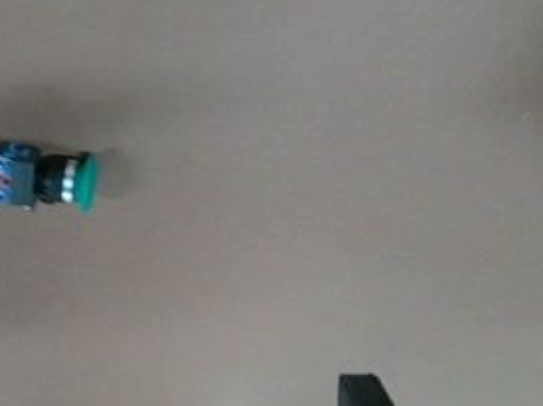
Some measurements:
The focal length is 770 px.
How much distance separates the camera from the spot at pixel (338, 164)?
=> About 0.53 m from the camera.
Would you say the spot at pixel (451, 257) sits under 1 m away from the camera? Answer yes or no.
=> yes
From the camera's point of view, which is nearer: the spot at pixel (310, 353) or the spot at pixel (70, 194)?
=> The spot at pixel (70, 194), it seems.
